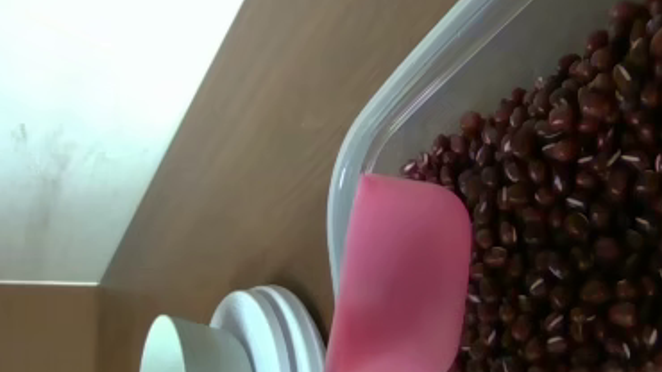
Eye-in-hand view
### 50cm — is the point at x=97, y=206 closer than that to the camera? Answer yes or no.
No.

### 200cm — is the point at x=102, y=238 closer than that to the camera? Answer yes or no.
Yes.

### 40cm — is the point at x=133, y=251 closer than that to the camera? Answer yes or no.
No.

### 60cm — is the point at x=65, y=238 closer than that to the camera? Answer yes or no.
No.

